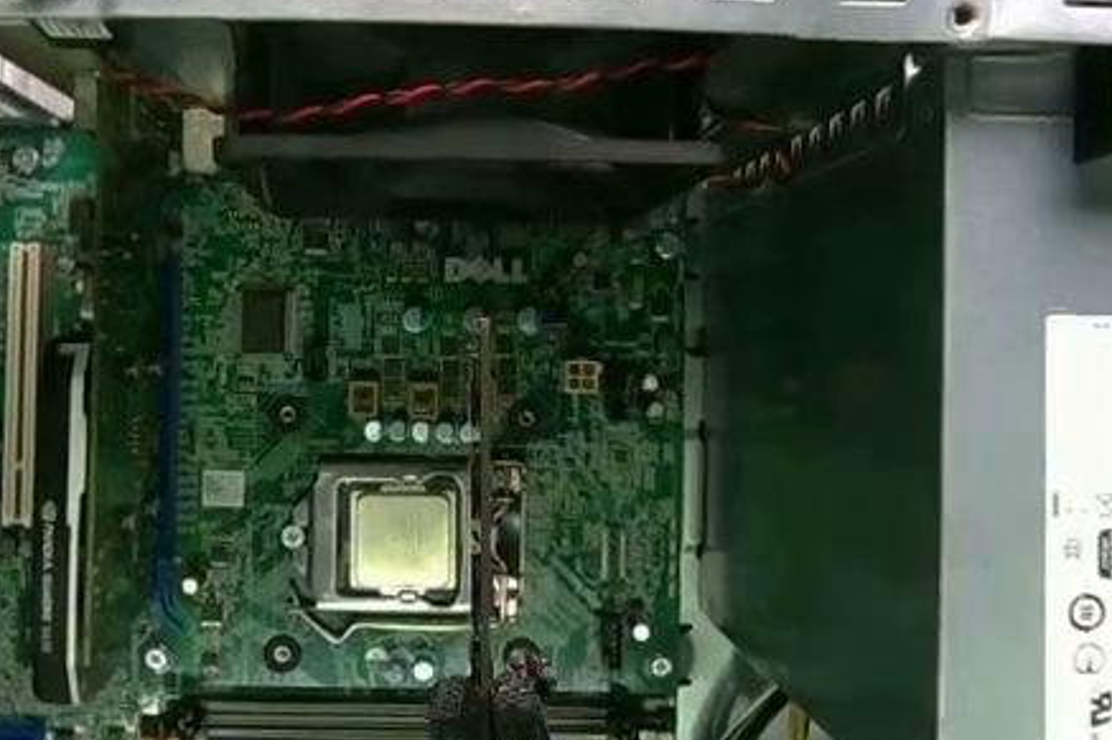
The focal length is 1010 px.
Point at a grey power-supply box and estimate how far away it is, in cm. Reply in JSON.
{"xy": [970, 303], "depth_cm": 17.8}
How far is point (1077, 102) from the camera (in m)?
0.176
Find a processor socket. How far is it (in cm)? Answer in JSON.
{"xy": [388, 520], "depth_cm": 31.2}
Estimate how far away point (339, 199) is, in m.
0.238
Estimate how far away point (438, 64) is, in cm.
17.5
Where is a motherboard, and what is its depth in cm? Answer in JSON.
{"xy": [202, 418], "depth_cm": 31.8}
